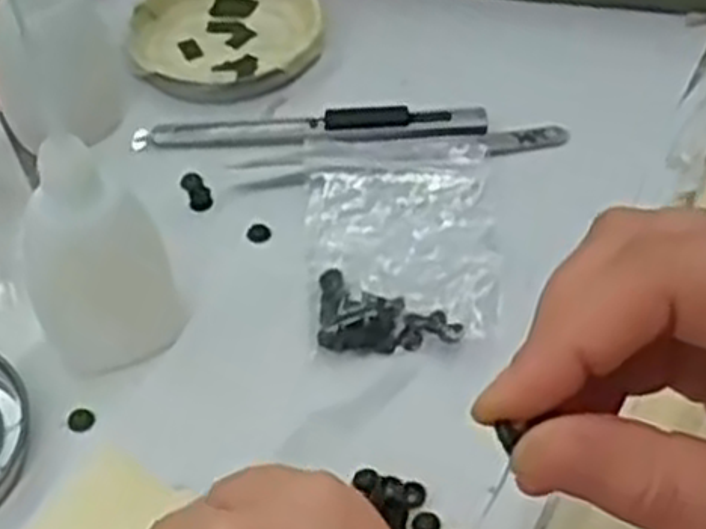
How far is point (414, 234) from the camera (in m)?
0.379
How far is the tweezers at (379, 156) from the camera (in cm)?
41.9
